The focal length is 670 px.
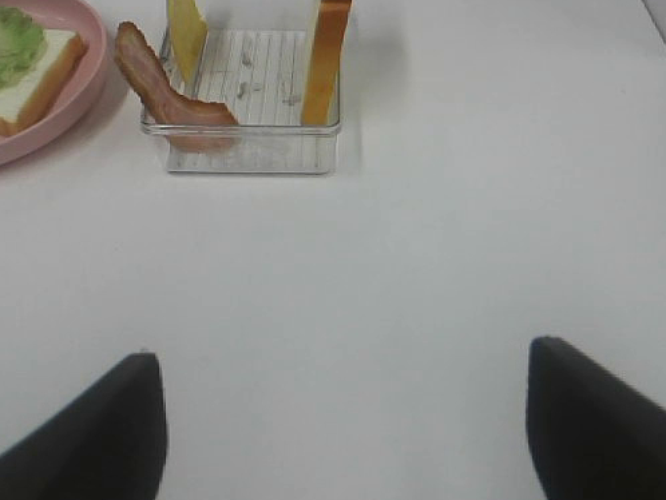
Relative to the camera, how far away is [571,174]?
1.546 ft

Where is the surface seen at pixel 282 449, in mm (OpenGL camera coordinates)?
(-26, -103, -350)

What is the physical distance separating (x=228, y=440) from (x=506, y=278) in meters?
0.19

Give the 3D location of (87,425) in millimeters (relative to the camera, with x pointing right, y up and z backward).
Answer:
(-33, -23, -91)

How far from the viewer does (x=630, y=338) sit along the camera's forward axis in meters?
0.39

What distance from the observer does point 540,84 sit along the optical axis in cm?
53.0

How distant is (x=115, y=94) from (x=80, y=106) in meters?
0.04

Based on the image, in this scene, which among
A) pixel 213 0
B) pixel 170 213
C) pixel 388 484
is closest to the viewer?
pixel 388 484

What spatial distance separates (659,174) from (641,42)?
0.519 ft

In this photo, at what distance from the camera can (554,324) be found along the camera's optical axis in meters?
0.40

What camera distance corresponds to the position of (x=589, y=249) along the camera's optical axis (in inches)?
16.95

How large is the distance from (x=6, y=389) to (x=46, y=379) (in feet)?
0.07

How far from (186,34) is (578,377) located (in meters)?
0.48

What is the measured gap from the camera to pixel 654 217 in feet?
1.47

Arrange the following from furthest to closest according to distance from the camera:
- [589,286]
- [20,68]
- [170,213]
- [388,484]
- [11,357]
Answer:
[20,68], [170,213], [589,286], [11,357], [388,484]

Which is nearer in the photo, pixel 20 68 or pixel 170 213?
pixel 170 213

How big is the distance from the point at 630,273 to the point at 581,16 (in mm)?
280

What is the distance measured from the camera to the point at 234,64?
543mm

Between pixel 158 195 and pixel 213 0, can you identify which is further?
pixel 213 0

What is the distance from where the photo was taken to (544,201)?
456mm

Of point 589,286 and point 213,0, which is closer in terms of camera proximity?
point 589,286

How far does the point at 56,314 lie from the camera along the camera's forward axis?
1.309ft

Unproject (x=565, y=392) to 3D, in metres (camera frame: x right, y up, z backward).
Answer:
(0.036, -0.022, -0.104)
